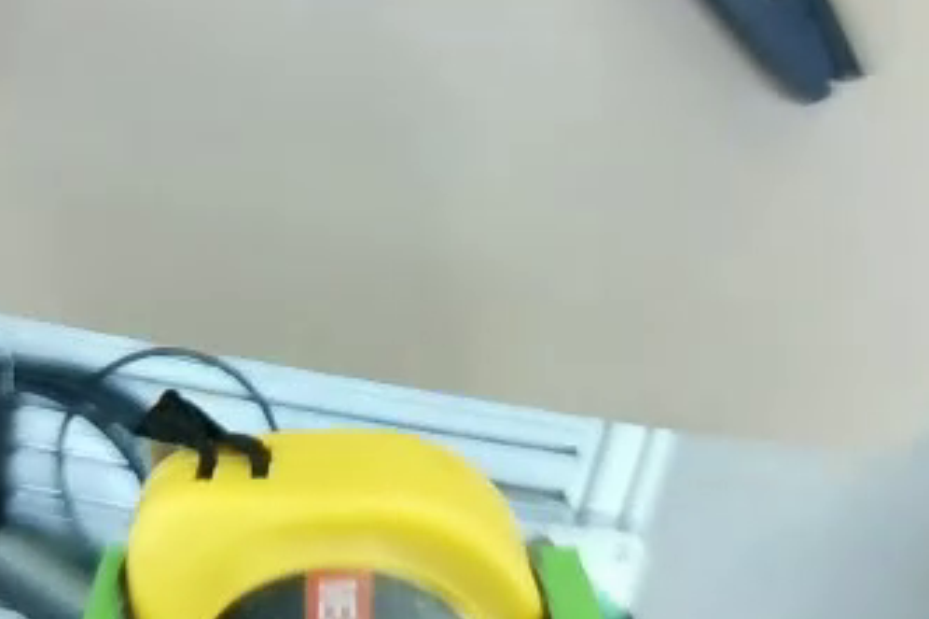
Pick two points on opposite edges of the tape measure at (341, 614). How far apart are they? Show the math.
Actual span: about 5.0 cm
Edges: (132, 614), (541, 614)
Apparent span = 541 - 132 = 409 px
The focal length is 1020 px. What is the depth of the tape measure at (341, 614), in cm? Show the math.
Depth = focal length * actual span / apparent span = 1020 * 5.0 / 409 = 12.5 cm
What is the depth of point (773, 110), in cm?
42.9
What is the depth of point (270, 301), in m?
0.439
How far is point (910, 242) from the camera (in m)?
0.449
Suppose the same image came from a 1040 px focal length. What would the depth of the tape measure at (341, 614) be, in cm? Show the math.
Depth = focal length * actual span / apparent span = 1040 * 5.0 / 409 = 12.7 cm
